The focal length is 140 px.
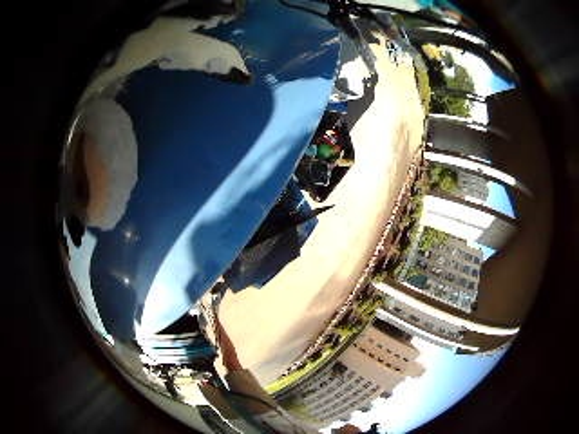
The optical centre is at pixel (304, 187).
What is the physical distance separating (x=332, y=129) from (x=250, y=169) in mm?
886

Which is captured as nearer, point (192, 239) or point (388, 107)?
point (192, 239)

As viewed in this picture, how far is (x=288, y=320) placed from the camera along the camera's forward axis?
1.743 m

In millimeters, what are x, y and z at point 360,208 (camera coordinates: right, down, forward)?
(981, 150, 2219)

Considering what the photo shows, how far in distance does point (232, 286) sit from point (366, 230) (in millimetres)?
2801

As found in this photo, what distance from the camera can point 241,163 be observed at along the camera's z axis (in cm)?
12.1

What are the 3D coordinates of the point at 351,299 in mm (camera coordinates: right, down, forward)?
(1480, 3023, 3444)

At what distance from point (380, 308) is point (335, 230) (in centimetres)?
688.1

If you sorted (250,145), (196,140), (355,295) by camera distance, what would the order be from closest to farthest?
(196,140)
(250,145)
(355,295)

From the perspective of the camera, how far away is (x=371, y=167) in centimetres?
215.8

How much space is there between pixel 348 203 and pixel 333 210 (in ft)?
1.100

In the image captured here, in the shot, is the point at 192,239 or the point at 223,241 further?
the point at 223,241

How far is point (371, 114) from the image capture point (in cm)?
182.1

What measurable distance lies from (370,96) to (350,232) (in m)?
2.192

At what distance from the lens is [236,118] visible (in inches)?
4.08

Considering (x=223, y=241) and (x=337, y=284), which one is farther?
(x=337, y=284)

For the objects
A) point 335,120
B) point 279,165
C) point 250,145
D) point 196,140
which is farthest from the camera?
point 335,120

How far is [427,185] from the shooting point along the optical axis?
5092 mm

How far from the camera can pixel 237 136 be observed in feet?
0.362

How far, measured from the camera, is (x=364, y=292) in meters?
4.012

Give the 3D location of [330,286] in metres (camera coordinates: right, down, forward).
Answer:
(0.506, 1.632, 2.289)

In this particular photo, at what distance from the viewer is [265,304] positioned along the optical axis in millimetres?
1312

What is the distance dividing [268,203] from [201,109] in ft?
0.380
